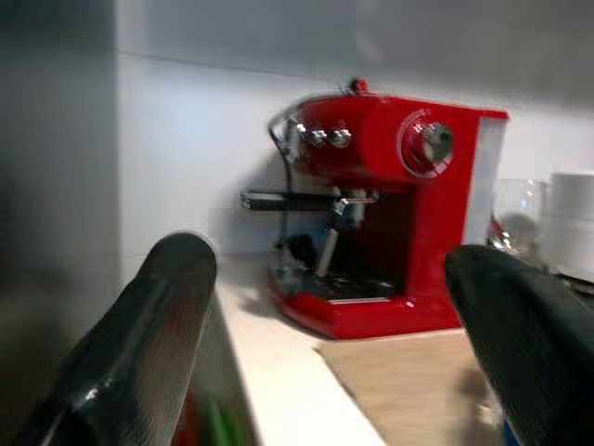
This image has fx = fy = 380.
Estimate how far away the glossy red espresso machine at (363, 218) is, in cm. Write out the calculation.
Physical size ~ 26.4 cm
Endpoints: (337, 337), (390, 96)
Size in the image = sqrt((390 - 337)**2 + (337 - 96)**2) = 247 px
Depth = focal length * physical size / size in the image = 380 * 26.4 / 247 = 40.6 cm
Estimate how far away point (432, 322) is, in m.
0.450
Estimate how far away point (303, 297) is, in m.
0.442
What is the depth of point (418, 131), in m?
0.401
